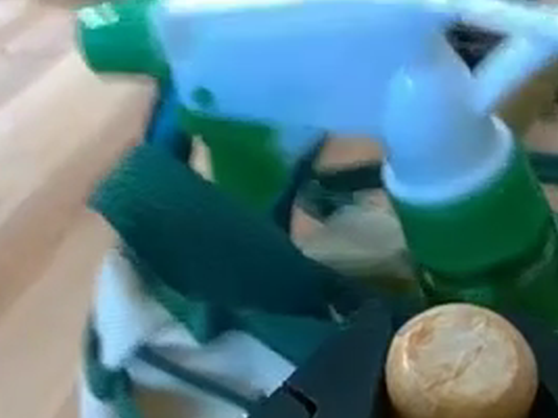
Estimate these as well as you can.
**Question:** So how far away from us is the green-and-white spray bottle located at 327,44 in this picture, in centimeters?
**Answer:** 12.9 cm or so.

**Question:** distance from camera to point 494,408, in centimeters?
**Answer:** Point 494,408 sits about 7.5 cm away.

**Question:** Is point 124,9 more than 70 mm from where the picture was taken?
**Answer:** yep

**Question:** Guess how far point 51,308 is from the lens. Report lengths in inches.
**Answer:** 12.9 in or so.

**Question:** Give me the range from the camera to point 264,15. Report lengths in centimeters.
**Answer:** It's roughly 12.9 cm from the lens.

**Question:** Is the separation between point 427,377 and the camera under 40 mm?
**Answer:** nope

